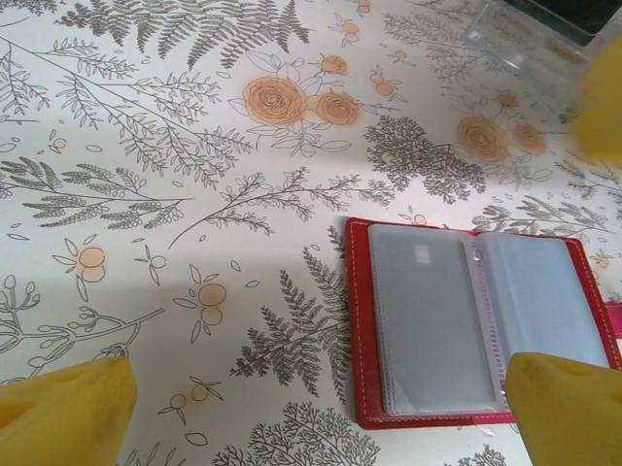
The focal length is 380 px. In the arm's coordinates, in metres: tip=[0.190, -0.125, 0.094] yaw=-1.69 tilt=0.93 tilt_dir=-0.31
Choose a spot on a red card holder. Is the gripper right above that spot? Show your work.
Red card holder: at (372, 417)
Where the gripper would land: (273, 392)
Gap right in the picture ≈ 0.044 m
Gap up in the picture ≈ -0.010 m
Picture right, in the arm's axes = (cos(yaw), sin(yaw)) = (cos(-1.69), sin(-1.69)) = (-0.119, -0.993)
Picture up, in the arm's axes = (-sin(yaw), cos(yaw)) = (0.993, -0.119)
Move = gap right × picture right + gap up × picture up = 0.044 × (-0.119, -0.993) + (-0.010) × (0.993, -0.119) = (-0.015, -0.043) m
Goal = tip + move = (0.190, -0.125) + (-0.015, -0.043) = (0.175, -0.168) m
Distance to move = √((-0.015)² + (-0.043)²) = 0.046 m
Lined up (within 0.02 m)? 0.046 ≥ 0.02, so no
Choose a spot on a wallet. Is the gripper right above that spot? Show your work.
Wallet: at (448, 301)
Where the gripper would land: (273, 392)
Gap right in the picture ≈ 0.088 m
Gap up in the picture ≈ 0.044 m
Picture right, in the arm's axes = (cos(yaw), sin(yaw)) = (cos(-1.69), sin(-1.69)) = (-0.119, -0.993)
Picture up, in the arm's axes = (-sin(yaw), cos(yaw)) = (0.993, -0.119)
Move = gap right × picture right + gap up × picture up = 0.088 × (-0.119, -0.993) + 0.044 × (0.993, -0.119) = (0.033, -0.093) m
Goal = tip + move = (0.190, -0.125) + (0.033, -0.093) = (0.223, -0.218) m
Distance to move = √(0.033² + (-0.093)²) = 0.099 m
Lined up (within 0.02 m)? 0.099 ≥ 0.02, so no
